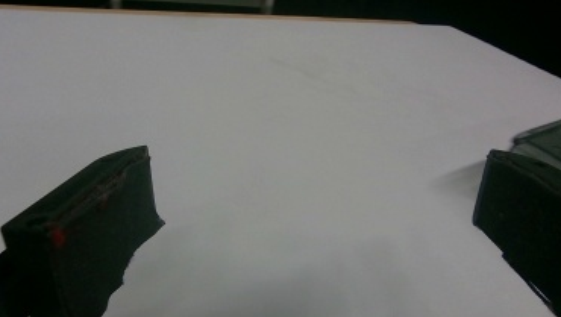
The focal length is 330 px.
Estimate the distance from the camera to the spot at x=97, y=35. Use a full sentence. The estimated depth of the spot at x=97, y=35 from the camera is 305 mm.
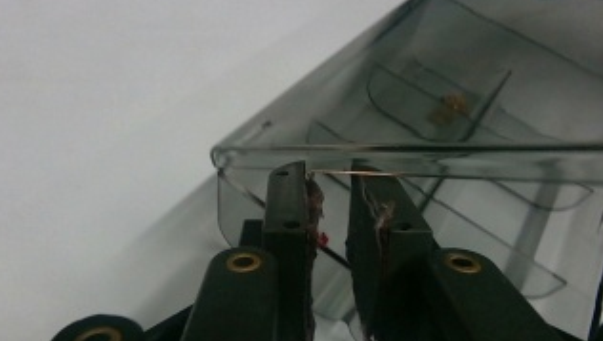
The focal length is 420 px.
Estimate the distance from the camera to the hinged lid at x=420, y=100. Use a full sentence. The estimated depth of the hinged lid at x=420, y=100 from the camera is 245 mm.
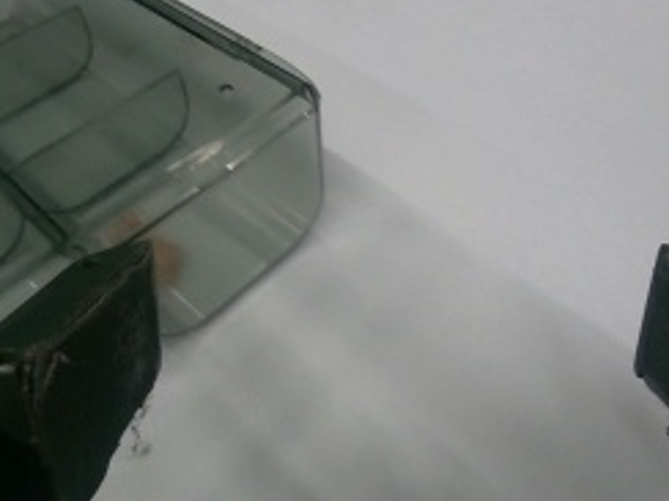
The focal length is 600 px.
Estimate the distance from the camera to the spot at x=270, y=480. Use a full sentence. The estimated depth of the spot at x=270, y=480 from the camera is 134 mm.
